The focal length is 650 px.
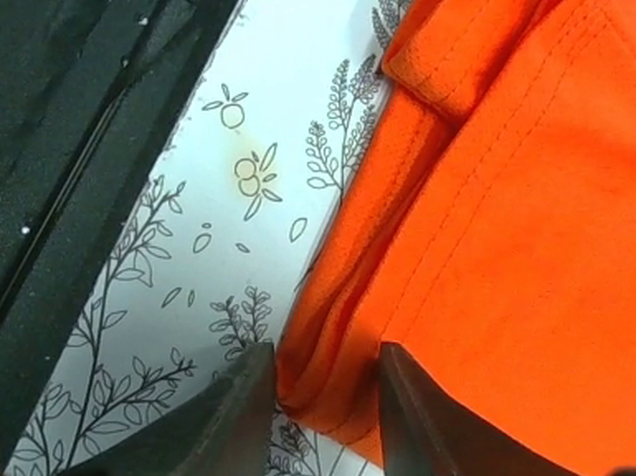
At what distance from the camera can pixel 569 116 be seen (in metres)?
0.170

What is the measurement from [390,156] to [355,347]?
48mm

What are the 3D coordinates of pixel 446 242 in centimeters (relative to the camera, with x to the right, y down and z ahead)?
(3.2, 0.1, 16.1)

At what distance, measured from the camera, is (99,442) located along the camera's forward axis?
0.139 m

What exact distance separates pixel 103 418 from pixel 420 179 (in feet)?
0.303

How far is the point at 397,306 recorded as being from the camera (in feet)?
0.509

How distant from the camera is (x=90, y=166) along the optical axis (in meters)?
0.144

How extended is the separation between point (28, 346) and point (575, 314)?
5.54 inches

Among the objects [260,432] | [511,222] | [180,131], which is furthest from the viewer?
[511,222]

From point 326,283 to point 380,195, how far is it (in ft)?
0.085

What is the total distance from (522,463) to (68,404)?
0.324 ft

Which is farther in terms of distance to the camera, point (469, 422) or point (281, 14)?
point (281, 14)

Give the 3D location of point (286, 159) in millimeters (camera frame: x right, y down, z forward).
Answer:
(-8, -19, 158)

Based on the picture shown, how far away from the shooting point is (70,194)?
14.2 cm

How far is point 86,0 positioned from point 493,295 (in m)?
0.120

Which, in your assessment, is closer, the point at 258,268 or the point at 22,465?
the point at 22,465

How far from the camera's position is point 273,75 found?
0.520 feet

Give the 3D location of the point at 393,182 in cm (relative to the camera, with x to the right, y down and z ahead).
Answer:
(1.9, -1.4, 16.2)

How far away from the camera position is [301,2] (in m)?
0.162

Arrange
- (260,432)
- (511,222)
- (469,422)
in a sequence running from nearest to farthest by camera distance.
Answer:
(469,422) → (260,432) → (511,222)

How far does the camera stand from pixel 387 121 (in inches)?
6.46

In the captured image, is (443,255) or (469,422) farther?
(443,255)

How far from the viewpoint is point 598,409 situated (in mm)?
182
